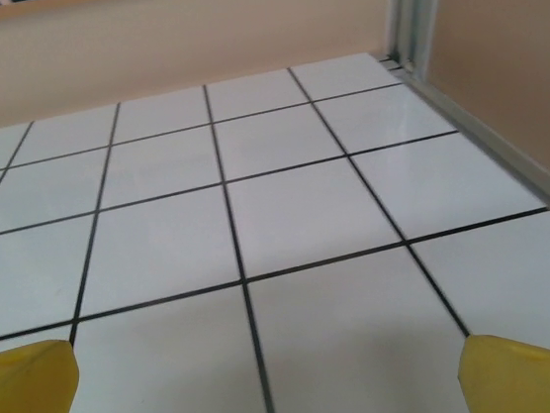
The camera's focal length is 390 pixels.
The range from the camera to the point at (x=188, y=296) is 226mm.
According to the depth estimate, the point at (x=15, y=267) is 257mm from the camera.
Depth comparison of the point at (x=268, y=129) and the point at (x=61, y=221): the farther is the point at (x=268, y=129).
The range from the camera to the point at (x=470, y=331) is 190mm.
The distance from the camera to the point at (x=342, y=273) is 225mm.
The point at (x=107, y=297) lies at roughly 229mm from the camera.
